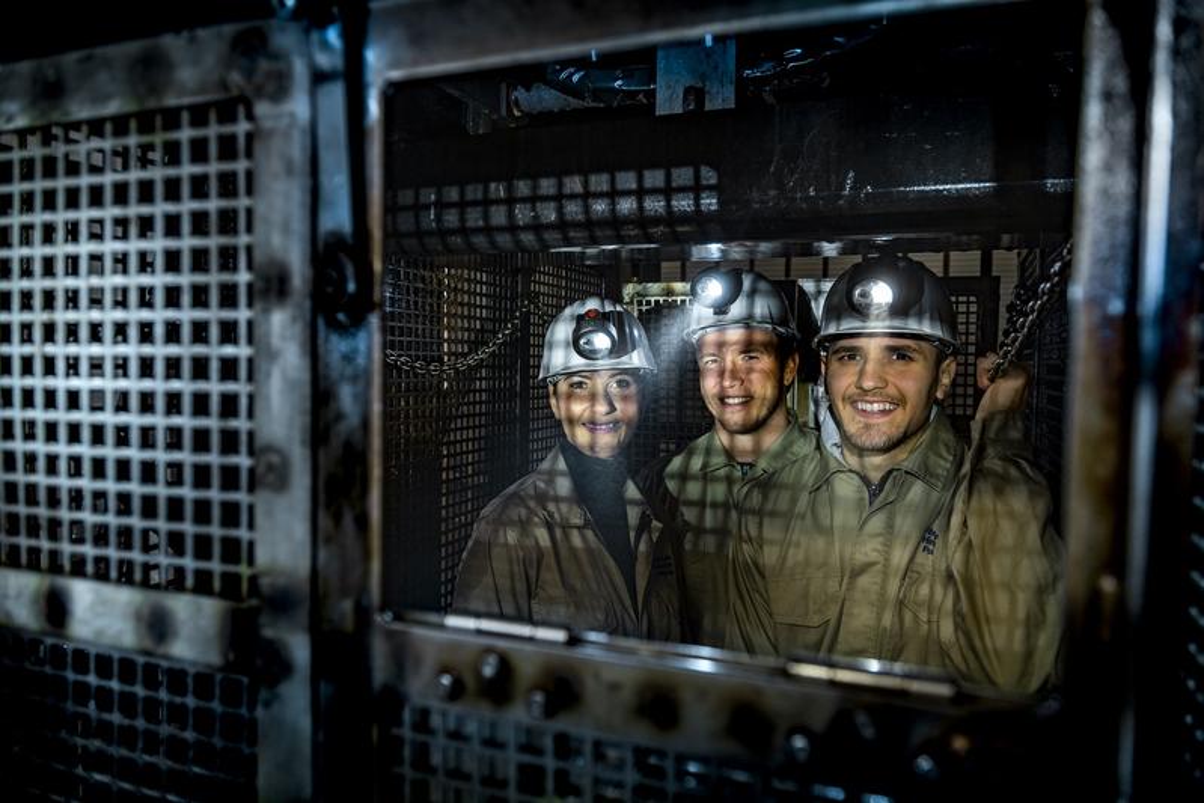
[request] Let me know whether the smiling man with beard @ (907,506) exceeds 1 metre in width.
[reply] No.
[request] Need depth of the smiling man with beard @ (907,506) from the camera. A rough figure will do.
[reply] Approx. 1.4 metres.
